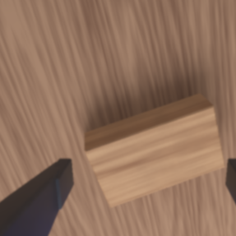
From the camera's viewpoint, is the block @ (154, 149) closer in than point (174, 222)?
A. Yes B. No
A
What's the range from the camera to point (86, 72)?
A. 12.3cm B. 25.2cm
B
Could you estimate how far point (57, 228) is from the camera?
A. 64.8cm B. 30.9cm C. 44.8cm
B
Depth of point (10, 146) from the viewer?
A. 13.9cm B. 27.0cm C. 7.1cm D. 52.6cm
B
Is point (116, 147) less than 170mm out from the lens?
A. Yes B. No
B
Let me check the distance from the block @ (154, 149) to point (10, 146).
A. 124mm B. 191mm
A
